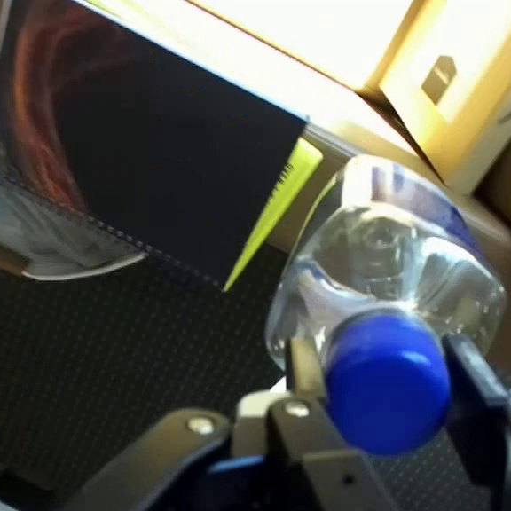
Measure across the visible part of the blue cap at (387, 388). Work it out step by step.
Actual size ≈ 3.8 cm
Opposite edges: (382, 311), (393, 455)
Apparent size = sqrt((393 - 382)^2 + (455 - 311)^2) = 144 px
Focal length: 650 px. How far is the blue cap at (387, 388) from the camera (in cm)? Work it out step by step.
Distance from the camera = focal length * actual size / apparent size = 650 * 3.8 / 144 = 17.2 cm
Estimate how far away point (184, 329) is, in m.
1.35
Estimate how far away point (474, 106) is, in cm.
53.8
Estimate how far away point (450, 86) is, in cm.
58.4
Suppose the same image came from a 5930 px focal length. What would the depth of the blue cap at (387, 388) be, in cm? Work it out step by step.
Distance from the camera = focal length * actual size / apparent size = 5930 * 3.8 / 144 = 156.5 cm
